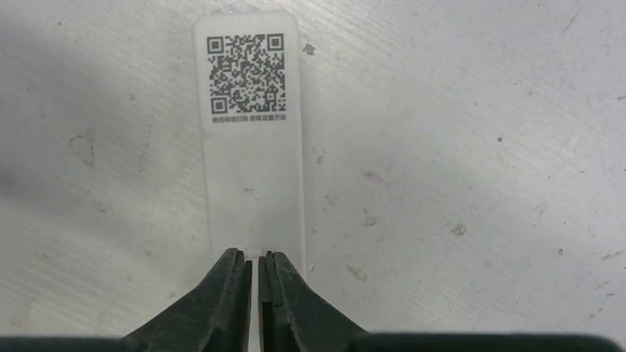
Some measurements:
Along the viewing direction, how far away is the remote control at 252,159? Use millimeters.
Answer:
163
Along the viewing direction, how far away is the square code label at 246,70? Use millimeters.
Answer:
155
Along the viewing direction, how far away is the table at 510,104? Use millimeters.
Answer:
177
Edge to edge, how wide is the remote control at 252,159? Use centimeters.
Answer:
3.4
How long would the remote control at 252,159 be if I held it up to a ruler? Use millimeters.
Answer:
83
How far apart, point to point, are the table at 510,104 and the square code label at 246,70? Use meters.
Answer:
0.102
